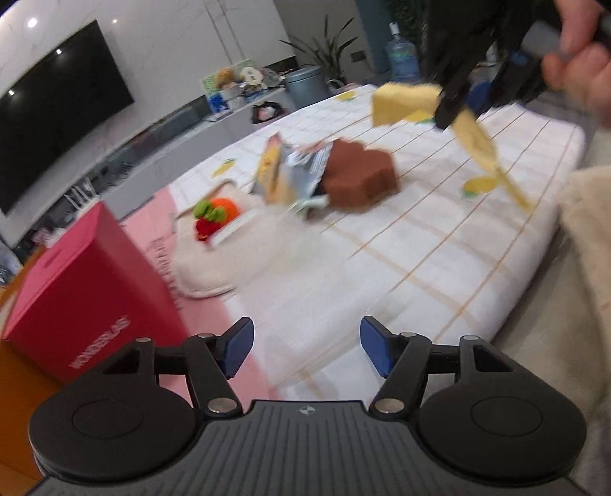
> Find the depth of pixel (192, 89). (in cm) Digits only.
148.7
> Work out how far pixel (342, 134) is from the camera's viewpoint. (in cm) Digits only.
41.1
> More than 37 centimetres between the camera and pixel (261, 329)?
no
